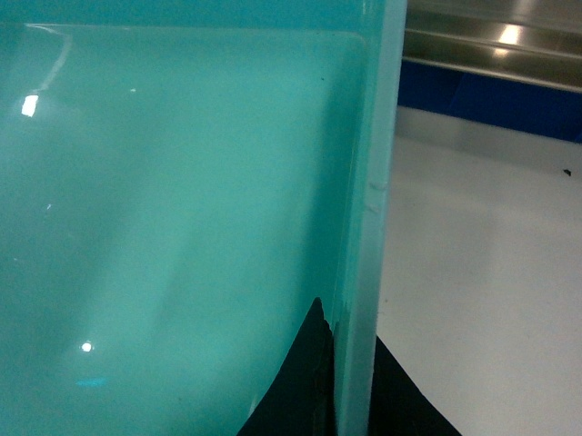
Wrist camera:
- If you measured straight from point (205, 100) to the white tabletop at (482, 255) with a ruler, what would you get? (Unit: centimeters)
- approx. 21.6 centimeters
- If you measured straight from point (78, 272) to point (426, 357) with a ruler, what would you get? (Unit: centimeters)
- approx. 20.8 centimeters
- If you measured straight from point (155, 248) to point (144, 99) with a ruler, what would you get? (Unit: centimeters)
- approx. 7.9 centimeters
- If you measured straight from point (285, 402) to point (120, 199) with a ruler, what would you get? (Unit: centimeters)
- approx. 14.8 centimeters
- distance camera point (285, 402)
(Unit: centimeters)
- approx. 6.4 centimeters
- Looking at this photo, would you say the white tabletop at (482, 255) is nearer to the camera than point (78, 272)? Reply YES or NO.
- NO
